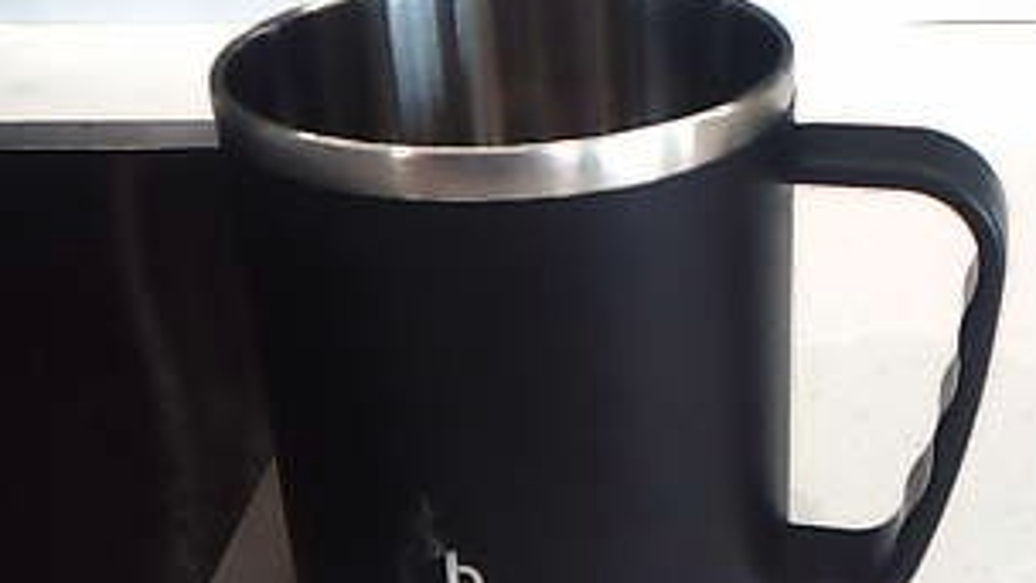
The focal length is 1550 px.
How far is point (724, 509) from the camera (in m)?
0.23
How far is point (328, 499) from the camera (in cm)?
22.2
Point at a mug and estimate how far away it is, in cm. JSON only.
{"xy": [509, 185], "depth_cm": 18.9}
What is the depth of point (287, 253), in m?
0.20
